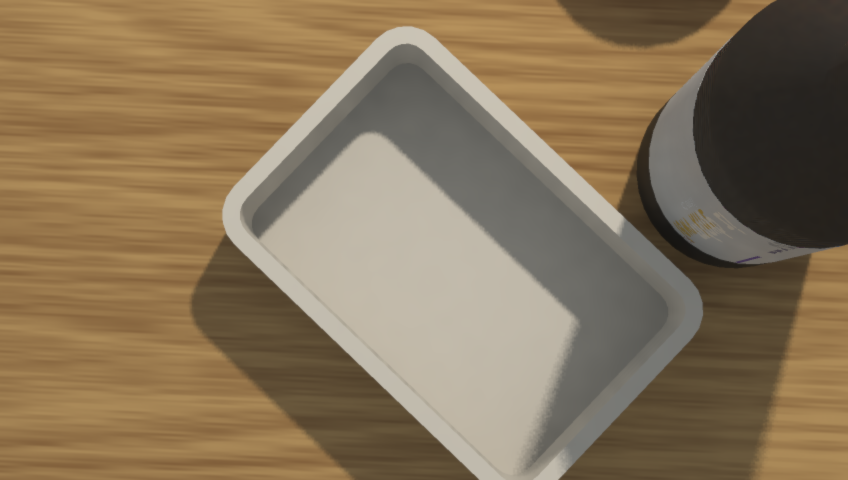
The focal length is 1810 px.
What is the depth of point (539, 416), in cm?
70.7
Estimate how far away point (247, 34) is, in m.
0.719
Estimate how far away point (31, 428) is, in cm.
71.0
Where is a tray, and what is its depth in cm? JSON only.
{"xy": [462, 261], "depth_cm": 71.1}
